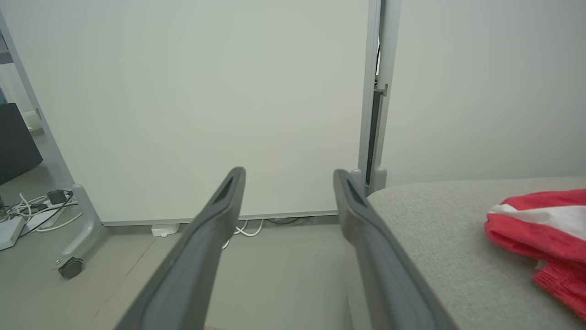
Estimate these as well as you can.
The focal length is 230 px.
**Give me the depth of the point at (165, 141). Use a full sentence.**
Relative to the camera, the point at (165, 141) sits at a depth of 68.0 cm.

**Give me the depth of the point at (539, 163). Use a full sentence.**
Relative to the camera, the point at (539, 163) sits at a depth of 71.2 cm.

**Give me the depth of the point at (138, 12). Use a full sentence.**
Relative to the camera, the point at (138, 12) sits at a depth of 53.5 cm.

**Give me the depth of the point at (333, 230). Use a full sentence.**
Relative to the camera, the point at (333, 230) sits at a depth of 81.9 cm.

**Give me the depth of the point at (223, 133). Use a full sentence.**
Relative to the camera, the point at (223, 133) sits at a depth of 67.0 cm.

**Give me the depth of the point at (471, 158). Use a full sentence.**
Relative to the camera, the point at (471, 158) sits at a depth of 70.8 cm.

